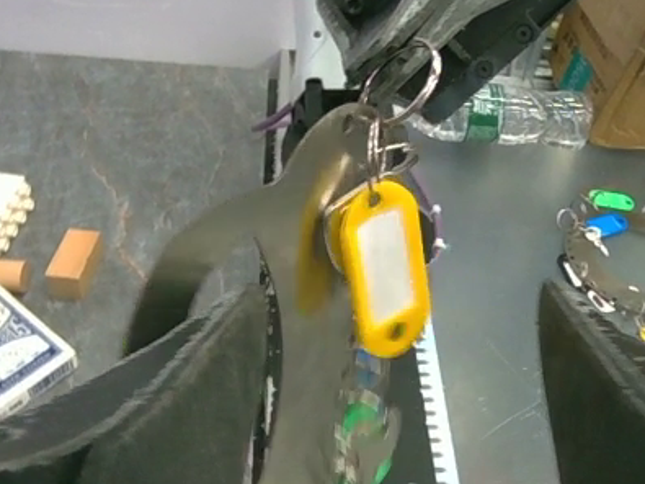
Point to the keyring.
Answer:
(404, 84)

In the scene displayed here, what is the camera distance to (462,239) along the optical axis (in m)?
0.63

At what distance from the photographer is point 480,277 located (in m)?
0.60

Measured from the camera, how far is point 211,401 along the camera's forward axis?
0.345 ft

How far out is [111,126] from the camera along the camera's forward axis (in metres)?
0.71

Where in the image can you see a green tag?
(355, 417)

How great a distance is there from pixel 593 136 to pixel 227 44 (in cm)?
43.0

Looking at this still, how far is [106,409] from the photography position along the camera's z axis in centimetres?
8.6

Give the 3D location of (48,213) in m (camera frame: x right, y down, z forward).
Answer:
(-0.225, -0.025, 0.616)

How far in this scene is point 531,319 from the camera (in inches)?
22.54

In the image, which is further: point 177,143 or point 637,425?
point 177,143

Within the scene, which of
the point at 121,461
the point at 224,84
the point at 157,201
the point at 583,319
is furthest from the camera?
the point at 224,84

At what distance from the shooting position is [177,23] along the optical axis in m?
0.81

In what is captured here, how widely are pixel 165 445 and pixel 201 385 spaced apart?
0.048 feet

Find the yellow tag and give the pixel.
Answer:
(386,268)

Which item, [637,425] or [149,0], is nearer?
[637,425]

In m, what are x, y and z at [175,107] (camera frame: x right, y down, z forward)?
(-0.148, -0.139, 0.740)

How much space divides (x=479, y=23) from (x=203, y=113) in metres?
0.54

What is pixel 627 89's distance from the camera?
26.98 inches

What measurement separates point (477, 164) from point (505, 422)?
0.30 m
